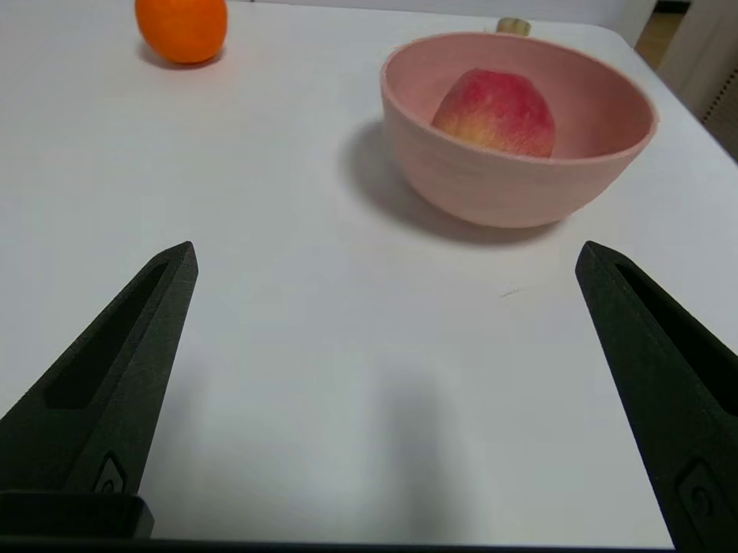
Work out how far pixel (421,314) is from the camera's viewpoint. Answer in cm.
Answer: 26.0cm.
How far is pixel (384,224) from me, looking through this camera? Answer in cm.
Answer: 30.6cm, roughly.
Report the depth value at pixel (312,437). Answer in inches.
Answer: About 8.2in.
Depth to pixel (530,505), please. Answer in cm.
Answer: 19.8cm.
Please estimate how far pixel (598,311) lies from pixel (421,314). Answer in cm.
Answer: The distance is about 15.0cm.
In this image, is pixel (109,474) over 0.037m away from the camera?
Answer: Yes
